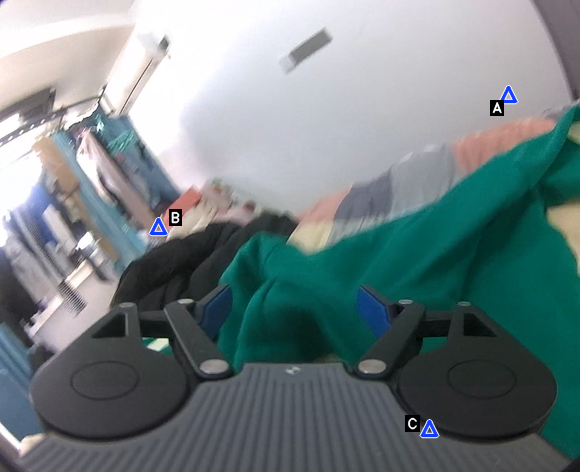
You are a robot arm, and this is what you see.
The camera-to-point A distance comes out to 39.5 inches.
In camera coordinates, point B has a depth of 64.6 inches.
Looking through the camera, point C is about 1.4 inches away.
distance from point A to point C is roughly 67.1 inches
